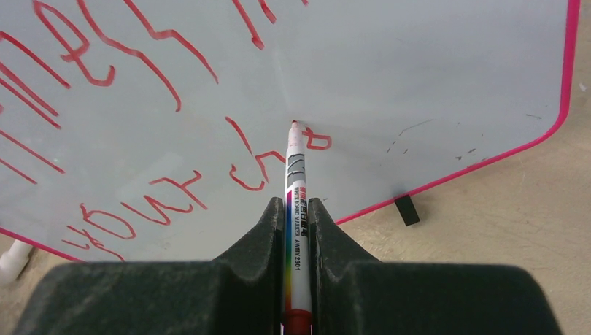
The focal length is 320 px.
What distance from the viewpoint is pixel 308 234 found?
117 millimetres

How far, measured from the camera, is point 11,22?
154mm

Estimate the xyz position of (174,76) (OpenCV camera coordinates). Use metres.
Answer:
(-0.067, -0.050, 0.176)

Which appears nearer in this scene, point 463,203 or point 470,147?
point 470,147

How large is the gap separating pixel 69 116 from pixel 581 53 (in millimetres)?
391

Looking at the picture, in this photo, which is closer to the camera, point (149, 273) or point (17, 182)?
point (149, 273)

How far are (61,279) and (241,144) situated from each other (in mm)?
181

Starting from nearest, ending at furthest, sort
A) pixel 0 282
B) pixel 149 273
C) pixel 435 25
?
pixel 149 273
pixel 435 25
pixel 0 282

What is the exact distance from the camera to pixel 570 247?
22.7 cm

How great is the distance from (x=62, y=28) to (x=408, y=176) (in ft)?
0.762

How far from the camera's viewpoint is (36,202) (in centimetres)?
24.1

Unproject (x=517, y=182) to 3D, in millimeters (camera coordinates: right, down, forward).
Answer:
(182, 13, 254)

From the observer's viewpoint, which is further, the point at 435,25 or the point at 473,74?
the point at 473,74

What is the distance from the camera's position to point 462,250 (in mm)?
257

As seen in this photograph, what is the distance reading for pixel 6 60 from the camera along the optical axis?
165 millimetres

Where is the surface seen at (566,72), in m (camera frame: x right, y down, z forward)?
(0.159, -0.056, 0.181)

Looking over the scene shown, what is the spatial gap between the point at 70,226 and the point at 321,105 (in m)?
0.233

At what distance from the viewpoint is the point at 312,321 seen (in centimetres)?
9.2

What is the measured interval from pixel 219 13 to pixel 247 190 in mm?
130

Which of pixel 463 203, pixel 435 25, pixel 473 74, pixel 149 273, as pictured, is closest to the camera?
pixel 149 273

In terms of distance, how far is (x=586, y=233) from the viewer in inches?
8.88

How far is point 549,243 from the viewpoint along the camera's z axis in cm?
23.3

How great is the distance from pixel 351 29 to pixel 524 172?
20.0 centimetres
